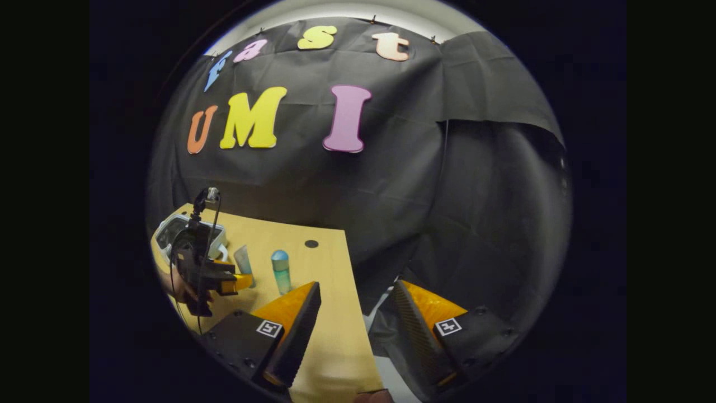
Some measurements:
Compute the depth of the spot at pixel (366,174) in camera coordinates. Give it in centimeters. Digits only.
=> 77.2
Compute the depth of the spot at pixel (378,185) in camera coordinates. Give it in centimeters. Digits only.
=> 80.4
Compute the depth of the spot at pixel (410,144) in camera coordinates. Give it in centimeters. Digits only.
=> 74.7
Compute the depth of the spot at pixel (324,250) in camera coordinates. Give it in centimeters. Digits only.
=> 68.0
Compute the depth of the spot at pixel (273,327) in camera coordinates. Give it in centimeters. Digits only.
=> 6.7
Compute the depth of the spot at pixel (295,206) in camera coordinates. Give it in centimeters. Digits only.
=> 80.3
